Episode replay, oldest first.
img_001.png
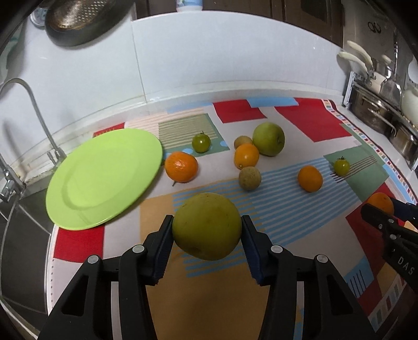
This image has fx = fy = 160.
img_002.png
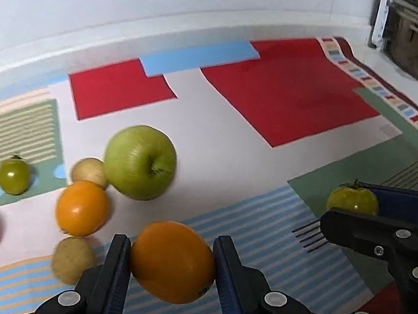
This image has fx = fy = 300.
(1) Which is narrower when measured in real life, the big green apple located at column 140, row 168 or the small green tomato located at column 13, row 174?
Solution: small green tomato
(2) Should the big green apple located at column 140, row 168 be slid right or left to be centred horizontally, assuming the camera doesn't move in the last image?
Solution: right
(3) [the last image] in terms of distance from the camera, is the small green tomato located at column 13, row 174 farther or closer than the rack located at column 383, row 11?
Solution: closer
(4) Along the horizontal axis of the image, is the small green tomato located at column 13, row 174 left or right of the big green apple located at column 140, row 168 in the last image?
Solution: left
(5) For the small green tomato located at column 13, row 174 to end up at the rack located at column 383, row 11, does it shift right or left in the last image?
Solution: right
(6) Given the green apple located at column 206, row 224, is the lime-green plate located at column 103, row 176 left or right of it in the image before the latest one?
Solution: left
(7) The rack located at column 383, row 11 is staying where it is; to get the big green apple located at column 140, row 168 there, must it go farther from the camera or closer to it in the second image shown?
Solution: farther
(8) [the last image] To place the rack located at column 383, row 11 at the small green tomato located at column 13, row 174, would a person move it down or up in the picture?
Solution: down
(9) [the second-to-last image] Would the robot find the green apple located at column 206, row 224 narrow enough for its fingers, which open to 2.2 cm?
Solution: no
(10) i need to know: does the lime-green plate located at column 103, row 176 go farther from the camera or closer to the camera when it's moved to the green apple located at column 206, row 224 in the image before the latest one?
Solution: closer
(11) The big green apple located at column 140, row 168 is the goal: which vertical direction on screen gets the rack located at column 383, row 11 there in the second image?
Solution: down
